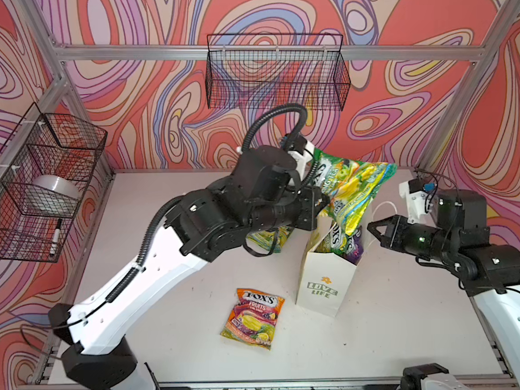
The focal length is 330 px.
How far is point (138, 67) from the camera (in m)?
0.971
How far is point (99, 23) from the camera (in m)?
0.874
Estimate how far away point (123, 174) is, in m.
1.252
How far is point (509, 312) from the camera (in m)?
0.433
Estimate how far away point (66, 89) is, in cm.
96.3
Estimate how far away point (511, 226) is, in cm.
84.4
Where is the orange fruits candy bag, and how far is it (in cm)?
(253, 315), 84.8 cm
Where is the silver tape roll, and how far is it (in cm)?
(59, 184), 75.0 cm
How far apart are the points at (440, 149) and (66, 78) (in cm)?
124.8
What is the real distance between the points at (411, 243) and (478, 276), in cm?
14.0
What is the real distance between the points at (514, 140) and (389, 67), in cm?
38.8
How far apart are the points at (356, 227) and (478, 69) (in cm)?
77.8
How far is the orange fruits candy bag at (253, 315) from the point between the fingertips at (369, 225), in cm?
37.7
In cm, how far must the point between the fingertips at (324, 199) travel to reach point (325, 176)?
4.4
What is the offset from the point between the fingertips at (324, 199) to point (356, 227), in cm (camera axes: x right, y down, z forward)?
3.6, 4.6, -6.8
